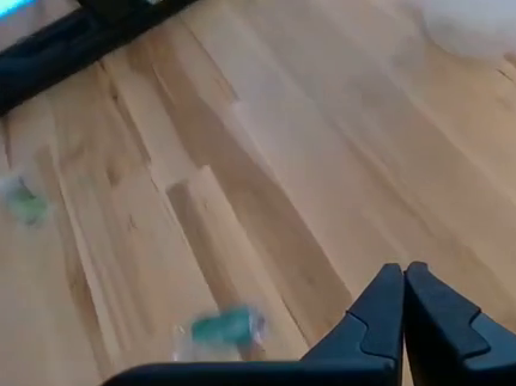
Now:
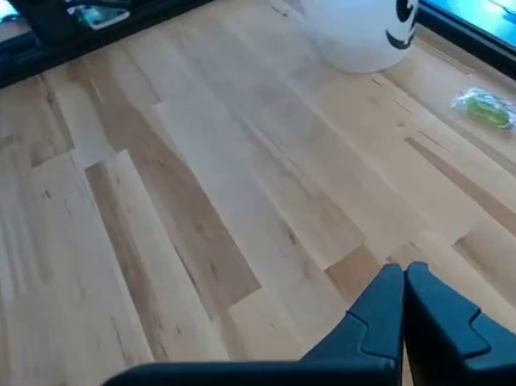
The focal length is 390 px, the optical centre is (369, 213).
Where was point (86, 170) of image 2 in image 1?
[169, 191]
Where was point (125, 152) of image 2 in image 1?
[207, 168]
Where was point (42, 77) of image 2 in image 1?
[101, 64]
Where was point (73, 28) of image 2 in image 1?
[129, 3]
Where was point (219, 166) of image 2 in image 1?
[320, 192]
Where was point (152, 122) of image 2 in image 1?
[233, 128]
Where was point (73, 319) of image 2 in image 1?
hidden
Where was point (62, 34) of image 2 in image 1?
[118, 12]
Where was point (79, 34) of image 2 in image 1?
[136, 10]
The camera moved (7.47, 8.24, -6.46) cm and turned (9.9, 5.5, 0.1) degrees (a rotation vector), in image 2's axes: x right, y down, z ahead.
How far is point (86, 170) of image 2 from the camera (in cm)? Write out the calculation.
Same point in image 1: (169, 191)
Lens distortion: small
With the camera's turn undone = (169, 191) rotated by (-9.9, -5.5, -0.1) degrees = (118, 260)
Disparity in y = 260 - 170 = 90 px
Pixels from centre = 260 - 213 = 47 px
Depth = (focal length * move down - pixels from centre * move ahead) / disparity = (390 * 8.24 - 47 * (-6.46)) / 90 = (3213.6 - (-303.62)) / 90 = 3517.22 / 90 = 39.1 cm
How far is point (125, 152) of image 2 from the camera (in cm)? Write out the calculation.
Same point in image 1: (207, 168)
Lens distortion: small
With the camera's turn undone = (207, 168) rotated by (-9.9, -5.5, -0.1) degrees = (162, 235)
Disparity in y = 235 - 152 = 83 px
Pixels from centre = 235 - 213 = 22 px
Depth = (focal length * move down - pixels from centre * move ahead) / disparity = (390 * 8.24 - 22 * (-6.46)) / 83 = (3213.6 - (-142.12)) / 83 = 3355.72 / 83 = 40.4 cm
